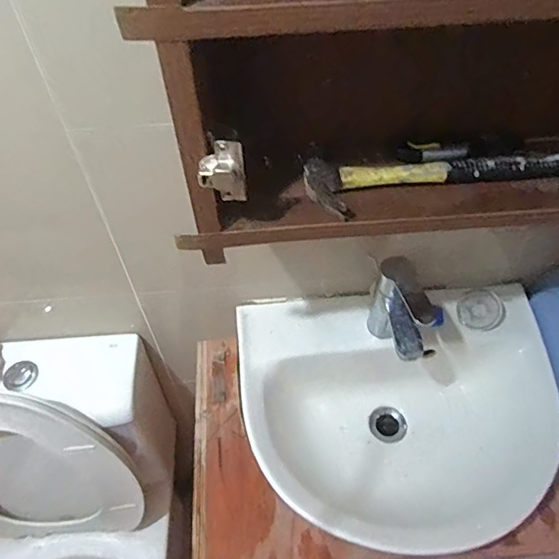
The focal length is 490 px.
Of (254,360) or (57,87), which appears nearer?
(57,87)

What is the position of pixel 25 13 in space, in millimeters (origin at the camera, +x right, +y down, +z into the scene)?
(-235, -246, 465)

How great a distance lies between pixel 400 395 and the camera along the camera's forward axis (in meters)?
0.826

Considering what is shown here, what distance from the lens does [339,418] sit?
0.818 metres

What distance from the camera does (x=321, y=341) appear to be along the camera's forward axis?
77.6cm

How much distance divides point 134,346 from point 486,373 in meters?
0.582

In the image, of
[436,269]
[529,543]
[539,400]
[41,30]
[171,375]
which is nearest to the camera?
[41,30]

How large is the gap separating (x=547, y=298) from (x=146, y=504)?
770mm

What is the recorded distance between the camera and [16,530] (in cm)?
89.9

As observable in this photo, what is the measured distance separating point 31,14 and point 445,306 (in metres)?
0.664

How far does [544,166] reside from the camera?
0.512m

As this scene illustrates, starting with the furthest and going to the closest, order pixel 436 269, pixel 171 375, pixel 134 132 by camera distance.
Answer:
pixel 171 375 > pixel 436 269 > pixel 134 132

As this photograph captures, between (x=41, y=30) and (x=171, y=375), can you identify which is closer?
(x=41, y=30)

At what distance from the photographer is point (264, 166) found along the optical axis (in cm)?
55.9

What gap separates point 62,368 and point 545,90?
80.2cm

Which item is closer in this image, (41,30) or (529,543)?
(41,30)

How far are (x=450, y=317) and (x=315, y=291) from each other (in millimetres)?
218

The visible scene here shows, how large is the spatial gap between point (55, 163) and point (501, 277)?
0.717m

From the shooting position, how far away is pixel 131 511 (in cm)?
88.3

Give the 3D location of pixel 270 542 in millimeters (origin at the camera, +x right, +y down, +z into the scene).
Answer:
(-12, 360, 664)

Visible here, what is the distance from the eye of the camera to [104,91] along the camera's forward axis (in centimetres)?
53.6

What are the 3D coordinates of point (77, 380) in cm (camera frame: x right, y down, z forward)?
(-32.9, 16.5, 80.1)

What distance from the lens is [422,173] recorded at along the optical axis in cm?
51.2
